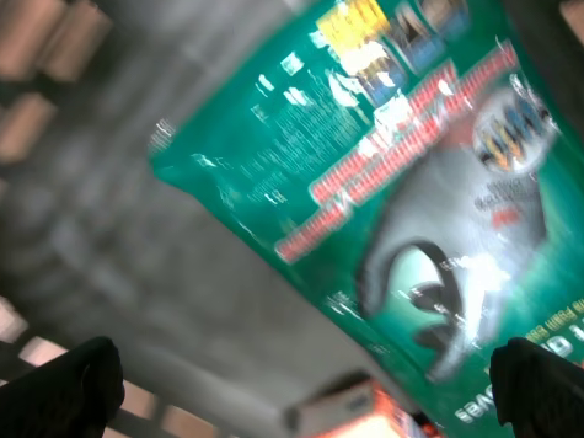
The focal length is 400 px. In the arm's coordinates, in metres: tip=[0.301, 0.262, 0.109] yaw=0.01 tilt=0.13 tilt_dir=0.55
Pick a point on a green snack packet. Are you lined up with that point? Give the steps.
Green snack packet: pixel (410, 203)
Going straight down, the gripper lands at: (288, 224)
Gap right in the picture ≈ 0.052 m
Gap up in the picture ≈ 0.008 m
Picture right, in the arm's axes = (cos(yaw), sin(yaw)) = (cos(0.01), sin(0.01)) = (1.000, 0.010)
Picture up, in the arm's axes = (-sin(yaw), cos(yaw)) = (-0.010, 1.000)
Move = gap right × picture right + gap up × picture up = 0.052 × (1.000, 0.010) + 0.008 × (-0.010, 1.000) = (0.052, 0.009) m
Target = tip + move = (0.301, 0.262) + (0.052, 0.009) = (0.353, 0.271) m
Length of the move = √(0.052² + 0.009²) = 0.053 m
Lined up (within 0.02 m)? 0.053 ≥ 0.02, so no
